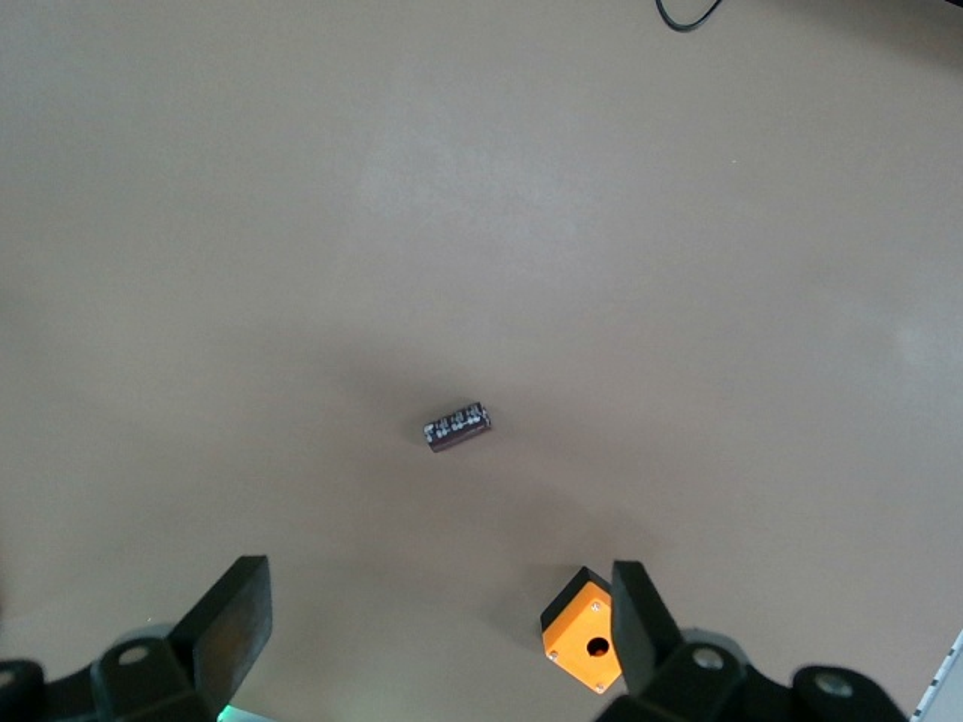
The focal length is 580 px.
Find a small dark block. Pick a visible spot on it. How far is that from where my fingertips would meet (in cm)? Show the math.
Where the fingertips would meet: pixel (447, 575), depth: about 16.4 cm
Small dark block: pixel (462, 424), depth: about 56.3 cm
Forward = object depth - fingertip depth = 56.3 - 16.4 = 39.9 cm
Right of the fingertips: about -1.1 cm
Down from the fingertips: about 0.0 cm
Total distance = sqrt(forward^2 + right^2 + down^2) = sqrt(39.9^2 + (-1.1)^2 + 0.0^2) = 39.9 cm
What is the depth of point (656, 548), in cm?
61.0
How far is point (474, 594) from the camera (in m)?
0.62
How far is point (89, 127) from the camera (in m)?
0.54
